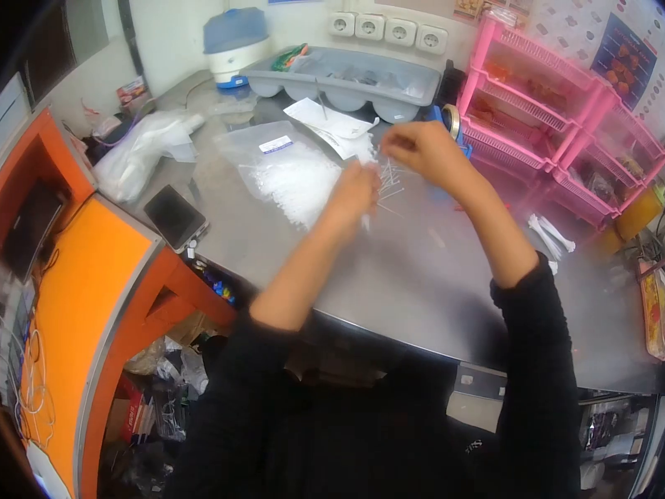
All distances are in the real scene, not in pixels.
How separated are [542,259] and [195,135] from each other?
730 millimetres

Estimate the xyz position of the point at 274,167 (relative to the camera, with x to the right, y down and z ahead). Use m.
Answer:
(-0.107, -0.147, 0.438)

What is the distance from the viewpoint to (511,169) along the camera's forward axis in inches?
20.78

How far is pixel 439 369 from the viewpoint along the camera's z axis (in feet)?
2.09

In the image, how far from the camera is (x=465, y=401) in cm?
95.5

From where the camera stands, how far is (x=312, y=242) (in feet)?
0.87

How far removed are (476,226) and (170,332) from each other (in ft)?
2.99

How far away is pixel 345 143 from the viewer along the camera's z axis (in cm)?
46.5

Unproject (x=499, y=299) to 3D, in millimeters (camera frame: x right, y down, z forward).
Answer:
(206, 63, 264)

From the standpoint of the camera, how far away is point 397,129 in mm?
267

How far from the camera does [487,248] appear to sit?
248 millimetres

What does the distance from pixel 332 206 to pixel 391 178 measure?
214mm

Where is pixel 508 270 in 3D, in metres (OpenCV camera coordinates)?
(0.192, 0.023, 0.231)

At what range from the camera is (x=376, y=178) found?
0.32m

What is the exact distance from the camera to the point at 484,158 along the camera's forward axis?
54.0 centimetres
